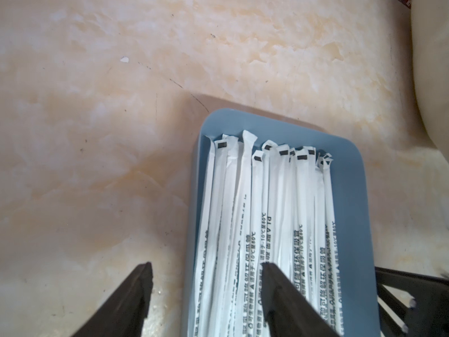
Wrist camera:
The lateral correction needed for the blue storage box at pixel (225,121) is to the right.
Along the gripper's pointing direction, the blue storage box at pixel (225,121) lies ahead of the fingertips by 4.2 in.
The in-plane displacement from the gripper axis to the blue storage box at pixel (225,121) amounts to 0.8 in right and 1.8 in up.
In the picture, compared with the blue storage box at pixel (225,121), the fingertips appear lower.
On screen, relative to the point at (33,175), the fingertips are lower.
